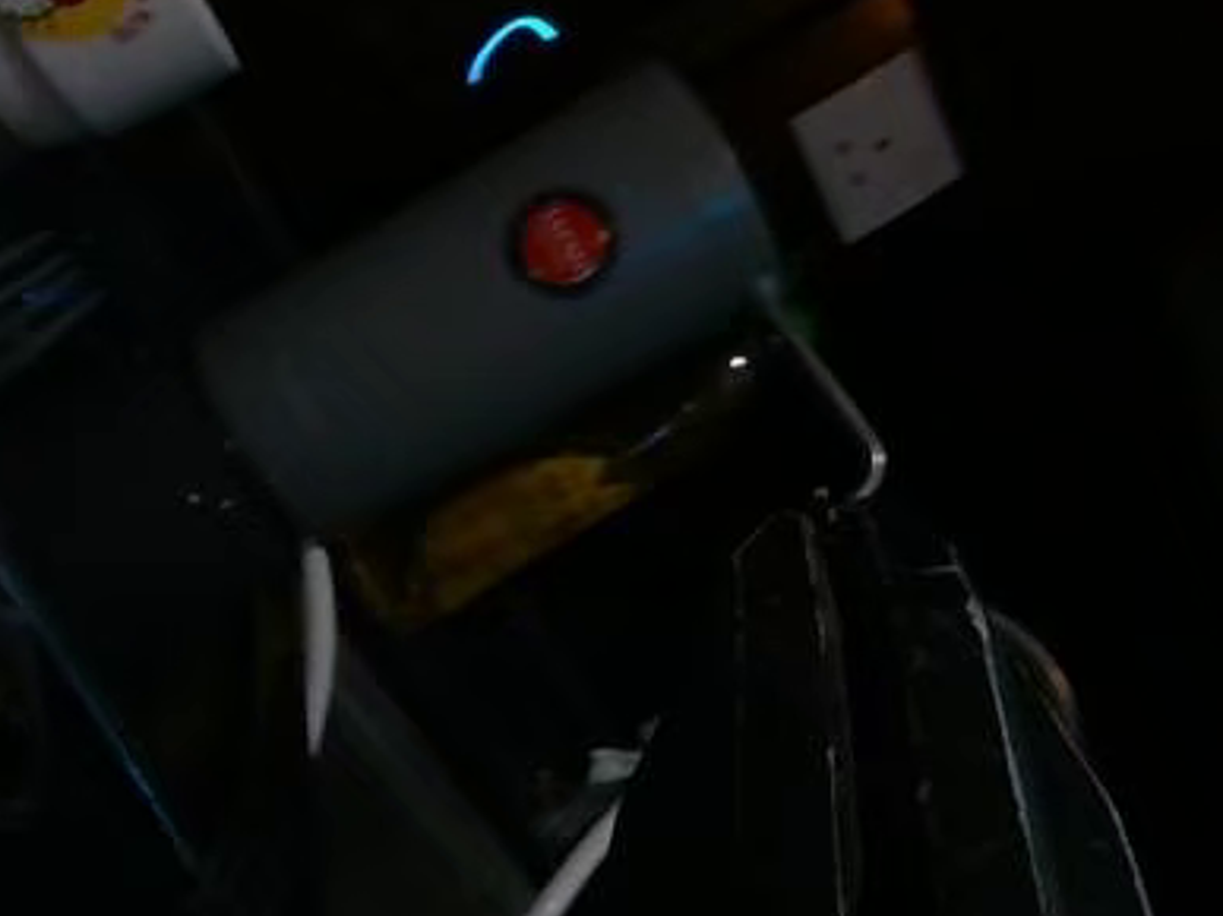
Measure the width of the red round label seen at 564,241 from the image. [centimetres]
approx. 4.3 centimetres

